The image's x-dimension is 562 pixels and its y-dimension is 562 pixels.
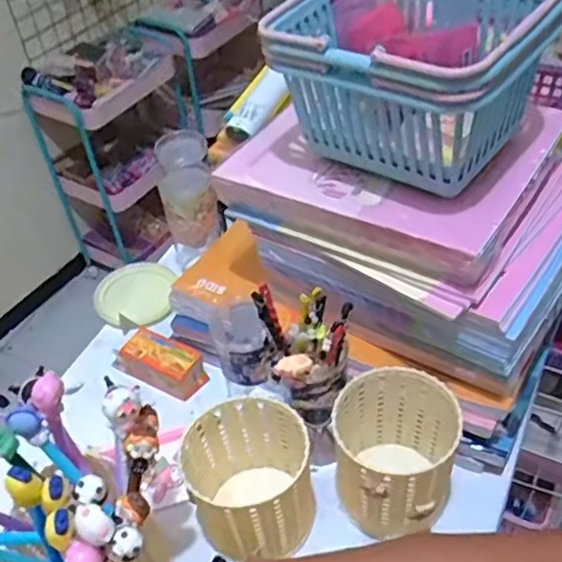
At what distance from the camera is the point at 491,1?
42.9 centimetres

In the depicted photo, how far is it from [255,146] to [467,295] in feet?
0.673

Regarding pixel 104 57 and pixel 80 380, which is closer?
pixel 80 380

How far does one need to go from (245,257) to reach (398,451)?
21.6cm

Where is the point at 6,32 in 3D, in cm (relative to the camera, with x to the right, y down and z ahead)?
(-70.6, -63.1, 173.5)

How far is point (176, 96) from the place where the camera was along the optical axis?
218.2cm

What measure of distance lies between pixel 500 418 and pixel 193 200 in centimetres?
32.0

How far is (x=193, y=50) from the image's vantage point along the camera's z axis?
6.461 ft

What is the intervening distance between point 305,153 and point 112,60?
1.530 m

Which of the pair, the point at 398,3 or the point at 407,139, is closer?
the point at 407,139

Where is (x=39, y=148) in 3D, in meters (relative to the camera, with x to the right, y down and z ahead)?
(-0.703, -0.379, 1.931)

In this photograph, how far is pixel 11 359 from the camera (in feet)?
6.729

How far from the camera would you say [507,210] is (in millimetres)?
421

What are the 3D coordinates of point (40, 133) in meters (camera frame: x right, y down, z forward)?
(-0.690, -0.416, 1.908)

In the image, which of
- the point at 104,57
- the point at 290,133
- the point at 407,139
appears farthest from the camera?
the point at 104,57

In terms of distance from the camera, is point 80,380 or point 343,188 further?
point 80,380

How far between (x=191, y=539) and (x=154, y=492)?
0.053 metres

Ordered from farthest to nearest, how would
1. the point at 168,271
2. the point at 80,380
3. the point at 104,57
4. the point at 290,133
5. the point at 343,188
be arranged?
the point at 104,57
the point at 168,271
the point at 80,380
the point at 290,133
the point at 343,188

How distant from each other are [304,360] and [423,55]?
20.7 cm

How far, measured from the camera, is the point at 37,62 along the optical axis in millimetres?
1828

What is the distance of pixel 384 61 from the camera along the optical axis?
0.365m

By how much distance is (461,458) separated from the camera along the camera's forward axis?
487mm

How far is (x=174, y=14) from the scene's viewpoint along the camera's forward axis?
198.4cm
